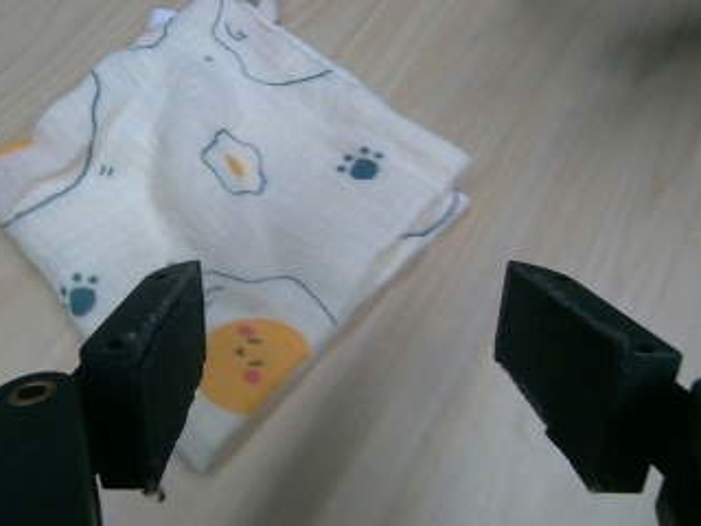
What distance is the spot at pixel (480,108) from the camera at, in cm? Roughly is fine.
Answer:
Roughly 23 centimetres
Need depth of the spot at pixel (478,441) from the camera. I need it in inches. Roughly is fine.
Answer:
Roughly 6 inches
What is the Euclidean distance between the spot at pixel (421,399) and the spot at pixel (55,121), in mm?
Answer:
Roughly 174 millimetres
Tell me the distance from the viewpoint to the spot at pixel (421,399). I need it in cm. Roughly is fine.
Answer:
Roughly 16 centimetres
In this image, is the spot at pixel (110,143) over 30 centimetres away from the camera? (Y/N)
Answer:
N
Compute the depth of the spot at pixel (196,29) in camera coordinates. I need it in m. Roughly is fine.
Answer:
Roughly 0.21 metres
